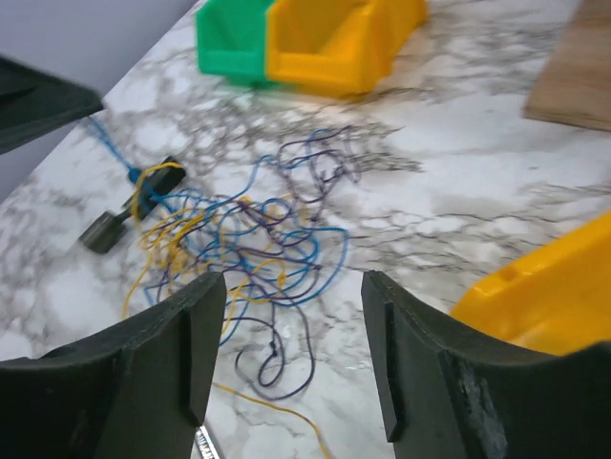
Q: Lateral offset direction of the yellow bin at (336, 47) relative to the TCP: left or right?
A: Right.
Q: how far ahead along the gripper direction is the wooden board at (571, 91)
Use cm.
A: 18.6 cm.
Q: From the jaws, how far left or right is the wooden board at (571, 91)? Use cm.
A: 21.3 cm right.
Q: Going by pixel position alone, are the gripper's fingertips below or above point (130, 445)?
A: Above.
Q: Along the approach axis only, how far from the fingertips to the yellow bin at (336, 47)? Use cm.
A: 37.3 cm.
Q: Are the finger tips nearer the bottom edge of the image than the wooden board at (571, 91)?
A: Yes.
